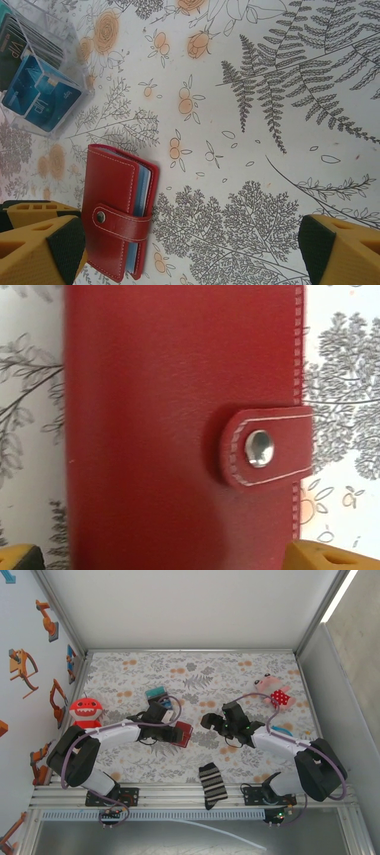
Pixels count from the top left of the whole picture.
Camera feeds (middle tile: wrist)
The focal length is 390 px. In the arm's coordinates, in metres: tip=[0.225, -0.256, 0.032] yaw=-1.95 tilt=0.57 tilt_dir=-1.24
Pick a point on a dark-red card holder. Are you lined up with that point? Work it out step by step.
Dark-red card holder: pixel (178, 436)
Going straight down, the gripper lands at: (156, 556)
Error right in the image ≈ 0.007 m
Error up in the image ≈ 0.030 m
Image right, in the arm's axes = (cos(yaw), sin(yaw)) = (cos(-1.95), sin(-1.95)) = (-0.370, -0.929)
Image up, in the arm's axes = (-sin(yaw), cos(yaw)) = (0.929, -0.370)
Move = error right * image right + error up * image up = 0.007 * (-0.370, -0.929) + 0.030 * (0.929, -0.370) = (0.025, -0.018) m
Goal = tip + move = (0.225, -0.256) + (0.025, -0.018) = (0.250, -0.274) m
Distance to move = sqrt(0.025^2 + (-0.018)^2) = 0.031 m
Lined up (within 0.02 m)? 0.031 >= 0.02, so no
